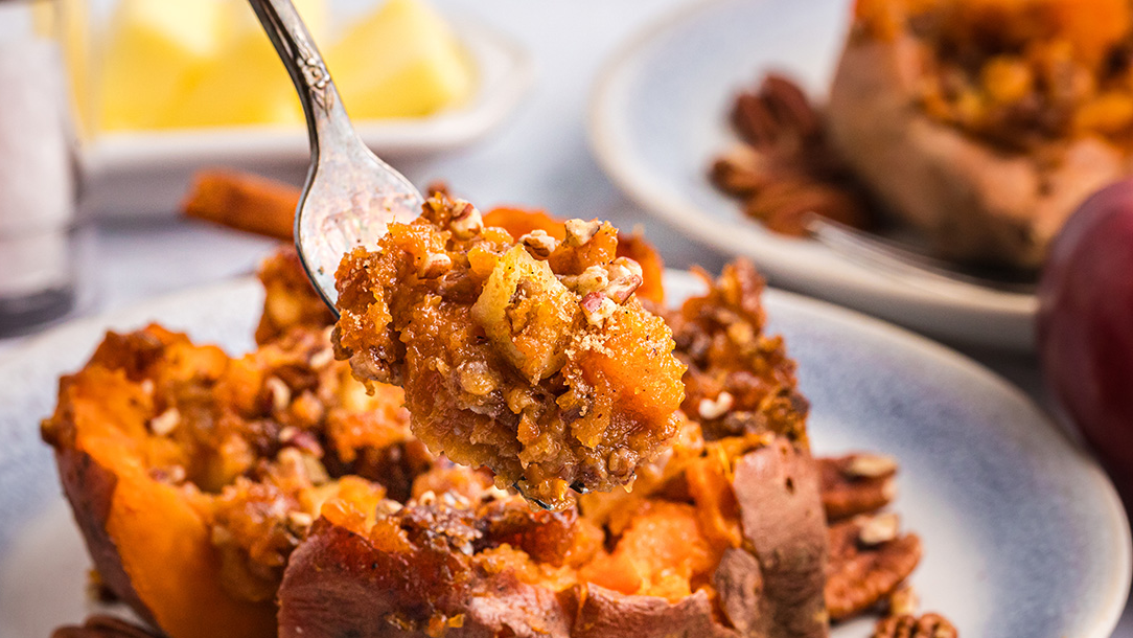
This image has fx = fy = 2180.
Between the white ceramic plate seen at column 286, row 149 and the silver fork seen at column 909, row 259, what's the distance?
16.6 cm
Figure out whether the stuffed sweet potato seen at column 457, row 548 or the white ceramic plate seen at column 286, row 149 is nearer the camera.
The stuffed sweet potato
